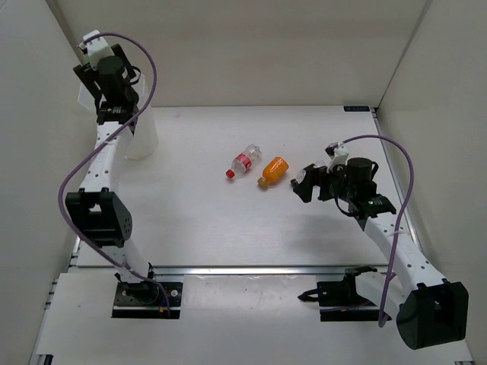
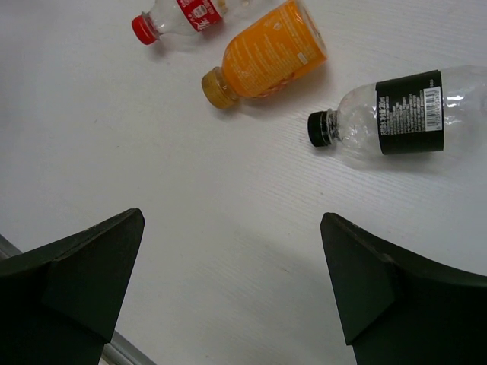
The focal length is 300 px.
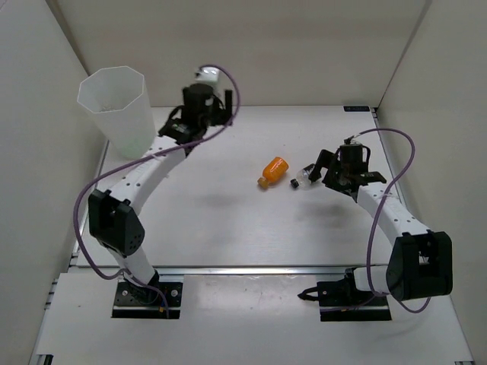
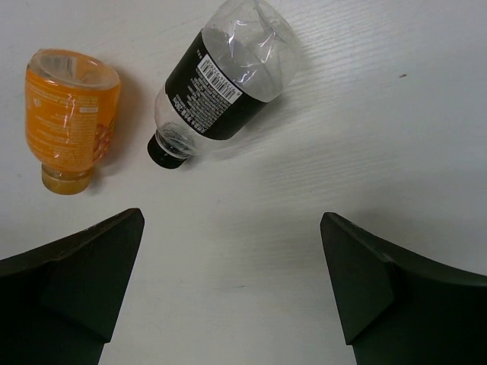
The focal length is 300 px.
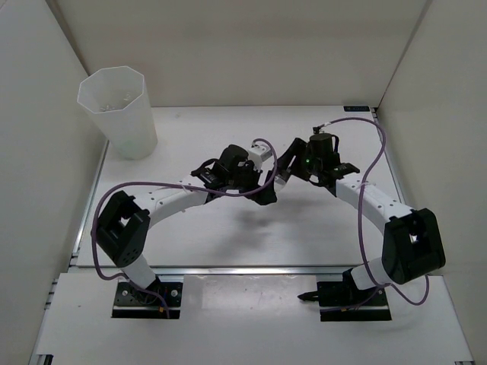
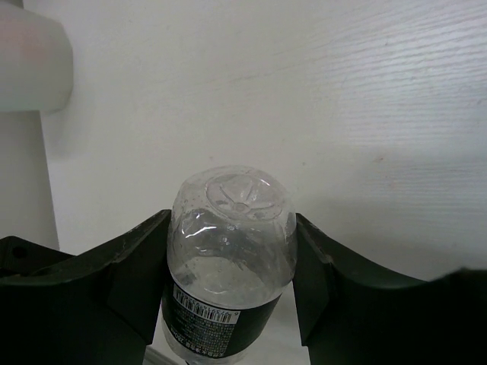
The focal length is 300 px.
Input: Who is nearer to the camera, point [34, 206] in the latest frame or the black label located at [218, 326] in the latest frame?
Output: Looks like the black label located at [218, 326] in the latest frame.
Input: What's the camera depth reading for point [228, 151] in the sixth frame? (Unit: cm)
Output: 32.9 cm or so.
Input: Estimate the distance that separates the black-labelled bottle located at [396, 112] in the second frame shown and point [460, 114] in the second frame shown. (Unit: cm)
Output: My estimate is 4.0 cm.
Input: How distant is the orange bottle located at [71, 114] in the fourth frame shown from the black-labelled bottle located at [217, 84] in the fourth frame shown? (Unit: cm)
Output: It's about 11.7 cm.
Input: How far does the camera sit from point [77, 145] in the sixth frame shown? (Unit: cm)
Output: That's 57.2 cm.
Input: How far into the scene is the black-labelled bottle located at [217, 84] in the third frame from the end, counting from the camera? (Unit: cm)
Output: That's 17.2 cm.
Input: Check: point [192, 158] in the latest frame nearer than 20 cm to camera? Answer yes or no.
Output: no
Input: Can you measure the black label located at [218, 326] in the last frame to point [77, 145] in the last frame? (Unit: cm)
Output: My estimate is 56.7 cm.
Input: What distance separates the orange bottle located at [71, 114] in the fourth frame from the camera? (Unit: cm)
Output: Around 21.3 cm.
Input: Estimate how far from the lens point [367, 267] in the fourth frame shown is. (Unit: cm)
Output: Its depth is about 9.5 cm.
